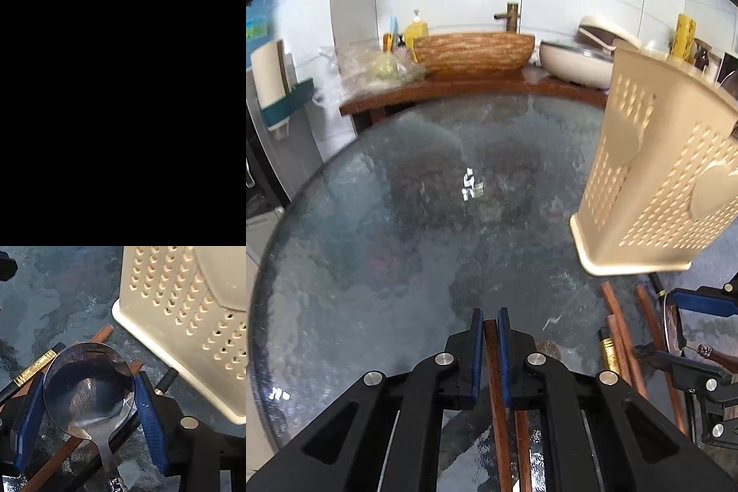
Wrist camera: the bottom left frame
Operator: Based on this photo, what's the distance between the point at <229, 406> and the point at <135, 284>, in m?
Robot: approx 0.101m
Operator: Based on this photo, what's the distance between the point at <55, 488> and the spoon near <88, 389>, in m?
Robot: approx 0.062m
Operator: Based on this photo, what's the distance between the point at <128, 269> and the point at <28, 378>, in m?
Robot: approx 0.090m
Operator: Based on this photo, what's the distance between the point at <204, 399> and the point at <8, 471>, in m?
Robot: approx 0.129m
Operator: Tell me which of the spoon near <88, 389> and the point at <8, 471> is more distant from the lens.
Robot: It would be the spoon near <88, 389>.
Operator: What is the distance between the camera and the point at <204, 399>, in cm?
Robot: About 15.8cm from the camera.
